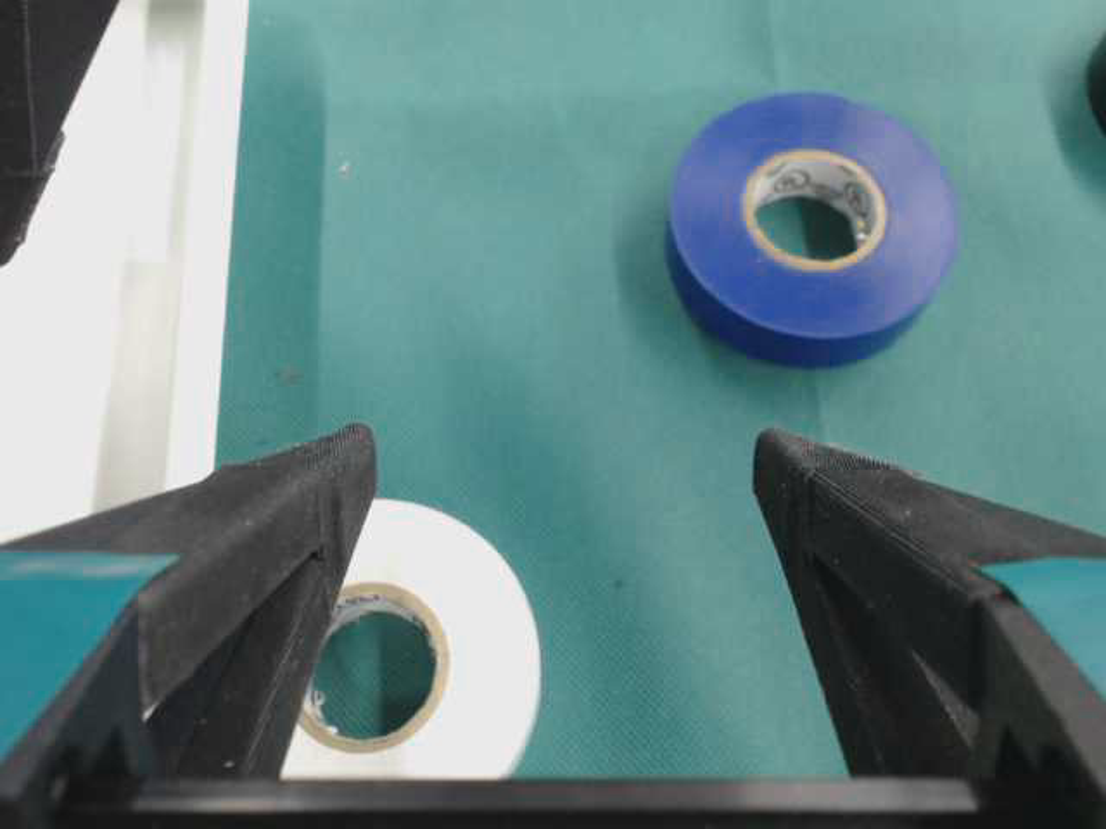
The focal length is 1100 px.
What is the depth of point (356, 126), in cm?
31.7
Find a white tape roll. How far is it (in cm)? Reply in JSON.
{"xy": [420, 565], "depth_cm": 24.8}
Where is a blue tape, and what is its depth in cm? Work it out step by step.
Position in the image: (788, 310)
Endpoints: (669, 229), (954, 229)
Apparent span = 954 − 669 = 285 px
Physical span ≈ 7.3 cm
Depth = focal length × physical span / apparent span = 1100 × 7.3 / 285 = 28.2 cm
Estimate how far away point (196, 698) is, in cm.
13.0
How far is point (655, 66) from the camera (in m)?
0.324
